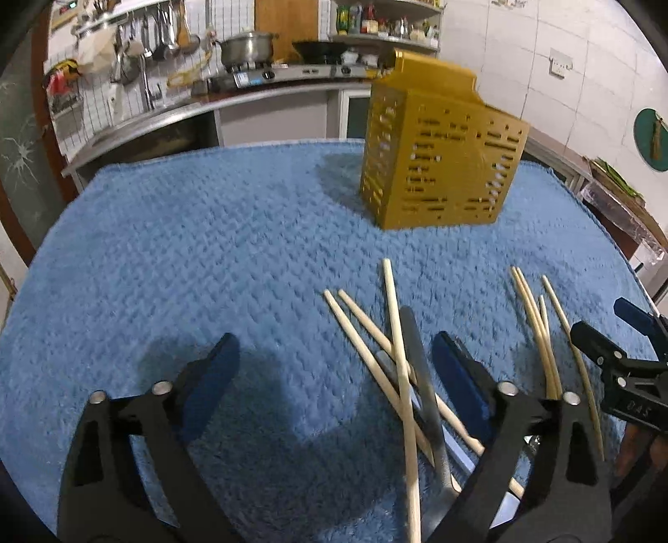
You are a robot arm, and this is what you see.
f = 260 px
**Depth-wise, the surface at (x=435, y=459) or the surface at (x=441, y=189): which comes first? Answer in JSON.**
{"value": "surface at (x=435, y=459)"}

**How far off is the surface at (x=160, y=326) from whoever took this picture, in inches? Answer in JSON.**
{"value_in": 6.1}

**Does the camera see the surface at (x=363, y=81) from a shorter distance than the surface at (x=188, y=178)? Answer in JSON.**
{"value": false}

